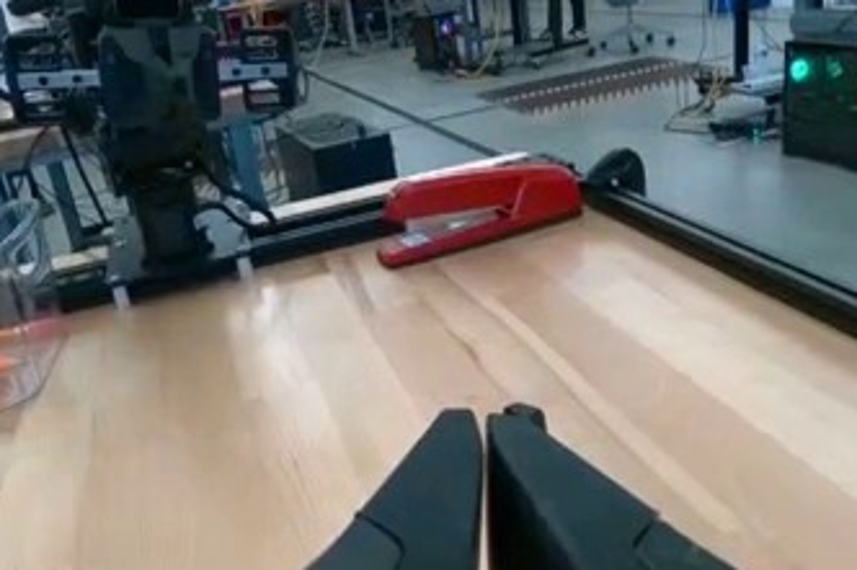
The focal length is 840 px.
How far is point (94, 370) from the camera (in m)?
0.594
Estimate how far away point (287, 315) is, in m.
0.634
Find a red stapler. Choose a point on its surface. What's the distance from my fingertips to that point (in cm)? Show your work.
Where the fingertips would meet: at (489, 461), depth ≈ 10.9 cm
Red stapler: at (458, 207), depth ≈ 70.2 cm
Forward = object depth - fingertip depth = 70.2 - 10.9 = 59.3 cm
Right of the fingertips ≈ 3.2 cm
Down from the fingertips ≈ -11.2 cm
Total distance = √(forward² + right² + down²) = √(59.3² + 3.2² + (-11.2)²) = 60.4 cm
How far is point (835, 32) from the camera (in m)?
3.613
